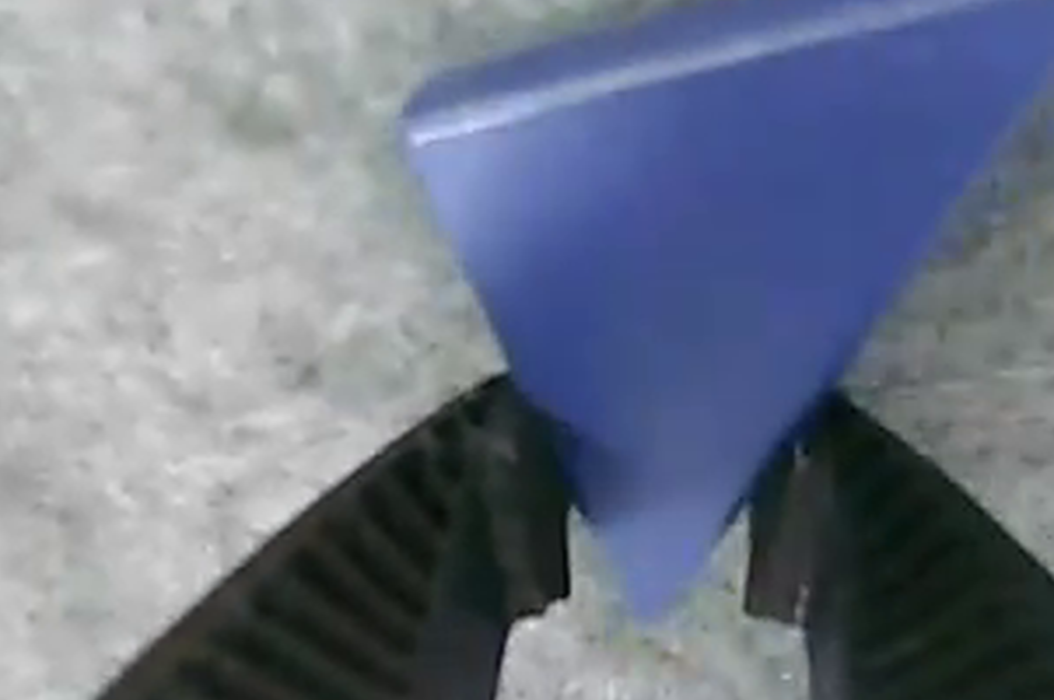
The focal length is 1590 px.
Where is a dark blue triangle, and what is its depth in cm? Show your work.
Position in the image: (765, 180)
Opposite edges: (574, 31), (907, 276)
Apparent size = √((907 − 574)² + (276 − 31)²) = 413 px
Actual size ≈ 2.7 cm
Distance from the camera = focal length × actual size / apparent size = 1590 × 2.7 / 413 = 10.4 cm
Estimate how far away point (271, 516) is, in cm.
12.7
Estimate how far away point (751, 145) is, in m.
0.10
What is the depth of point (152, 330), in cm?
11.9
